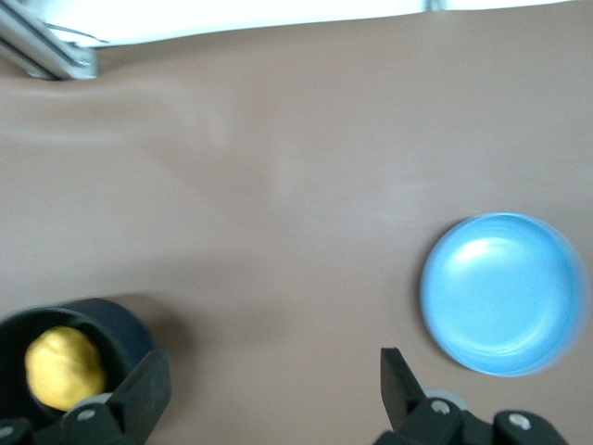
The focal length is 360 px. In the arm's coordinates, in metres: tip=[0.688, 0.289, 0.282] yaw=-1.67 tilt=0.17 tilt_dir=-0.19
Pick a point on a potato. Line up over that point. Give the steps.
Potato: at (63, 365)
Going straight down, the gripper lands at: (285, 283)
Offset right in the image ≈ -0.233 m
Offset up in the image ≈ -0.075 m
Image right, in the arm's axes = (cos(yaw), sin(yaw)) = (cos(-1.67), sin(-1.67)) = (-0.099, -0.995)
Image up, in the arm's axes = (-sin(yaw), cos(yaw)) = (0.995, -0.099)
Move = offset right × image right + offset up × image up = -0.233 × (-0.099, -0.995) + (-0.075) × (0.995, -0.099) = (-0.052, 0.239) m
New position = tip + move = (0.688, 0.289) + (-0.052, 0.239) = (0.636, 0.528) m
Distance to move = √((-0.052)² + 0.239²) = 0.245 m
Lined up to begin with (within 0.02 m)? 0.245 ≥ 0.02, so no
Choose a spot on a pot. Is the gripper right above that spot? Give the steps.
Pot: at (102, 321)
Going straight down, the gripper lands at: (285, 283)
Offset right in the image ≈ -0.191 m
Offset up in the image ≈ -0.029 m
Image right, in the arm's axes = (cos(yaw), sin(yaw)) = (cos(-1.67), sin(-1.67)) = (-0.099, -0.995)
Image up, in the arm's axes = (-sin(yaw), cos(yaw)) = (0.995, -0.099)
Move = offset right × image right + offset up × image up = -0.191 × (-0.099, -0.995) + (-0.029) × (0.995, -0.099) = (-0.010, 0.193) m
New position = tip + move = (0.688, 0.289) + (-0.010, 0.193) = (0.678, 0.482) m
Distance to move = √((-0.010)² + 0.193²) = 0.193 m
Lined up (within 0.02 m)? 0.193 ≥ 0.02, so no
